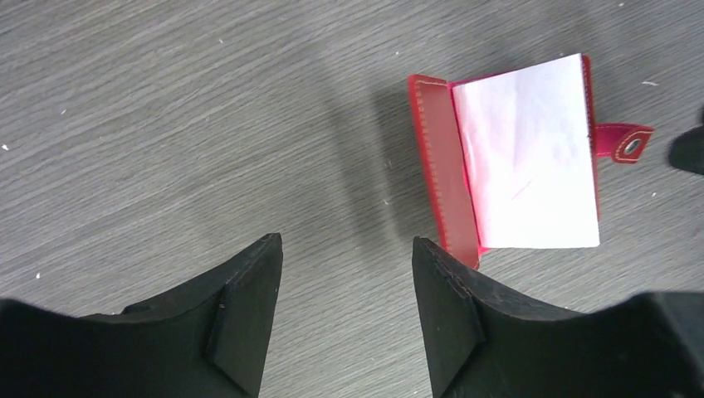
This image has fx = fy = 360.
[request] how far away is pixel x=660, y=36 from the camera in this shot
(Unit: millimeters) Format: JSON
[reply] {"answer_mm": 216}
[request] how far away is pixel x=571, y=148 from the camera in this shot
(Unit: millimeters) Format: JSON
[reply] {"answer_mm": 174}
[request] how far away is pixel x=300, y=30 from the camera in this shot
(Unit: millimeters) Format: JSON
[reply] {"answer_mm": 196}
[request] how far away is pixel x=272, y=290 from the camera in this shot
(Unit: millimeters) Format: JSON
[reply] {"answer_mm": 133}
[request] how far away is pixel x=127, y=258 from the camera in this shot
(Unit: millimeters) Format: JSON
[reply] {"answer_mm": 206}
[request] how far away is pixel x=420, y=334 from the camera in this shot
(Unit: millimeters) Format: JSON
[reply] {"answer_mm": 232}
